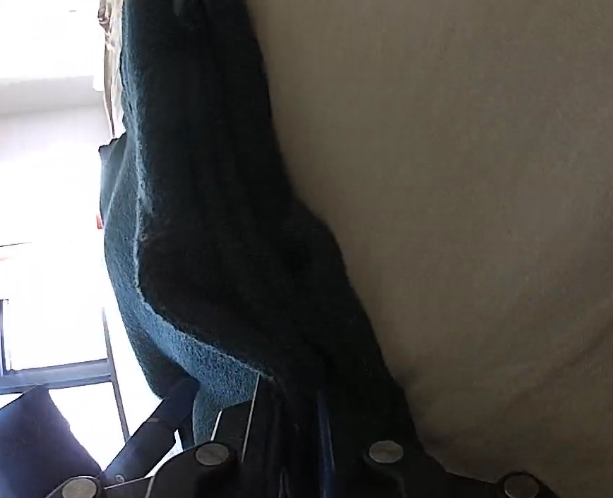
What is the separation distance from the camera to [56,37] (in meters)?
1.735

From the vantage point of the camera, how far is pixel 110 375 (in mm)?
2462

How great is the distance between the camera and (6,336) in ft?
7.586

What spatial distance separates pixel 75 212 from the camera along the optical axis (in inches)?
96.63

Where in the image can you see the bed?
(595,154)

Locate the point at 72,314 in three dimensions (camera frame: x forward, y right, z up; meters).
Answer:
(2.549, -1.524, -0.417)

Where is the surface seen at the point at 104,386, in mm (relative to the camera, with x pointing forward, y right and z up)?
(2432, -1256, -847)

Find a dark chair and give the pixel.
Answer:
(32, 451)

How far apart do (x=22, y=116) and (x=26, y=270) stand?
39.12 inches

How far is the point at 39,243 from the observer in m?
2.495

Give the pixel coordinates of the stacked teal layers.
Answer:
(200, 197)

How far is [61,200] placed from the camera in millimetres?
2313

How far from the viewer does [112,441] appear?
7.485ft

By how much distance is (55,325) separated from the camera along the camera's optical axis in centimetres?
247.3
